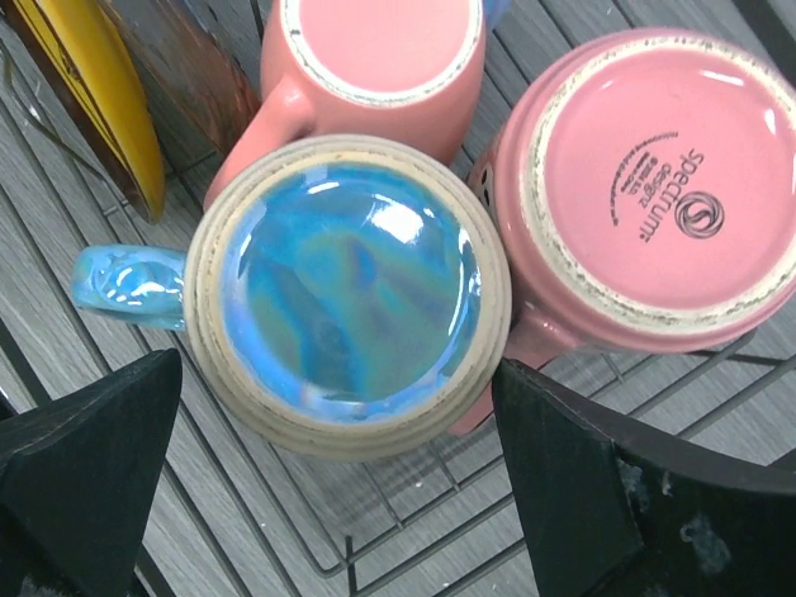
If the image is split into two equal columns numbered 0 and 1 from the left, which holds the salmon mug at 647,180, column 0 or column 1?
column 1
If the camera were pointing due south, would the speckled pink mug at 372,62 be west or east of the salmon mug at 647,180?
east
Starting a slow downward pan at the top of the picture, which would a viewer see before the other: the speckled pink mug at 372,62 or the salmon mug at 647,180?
the speckled pink mug
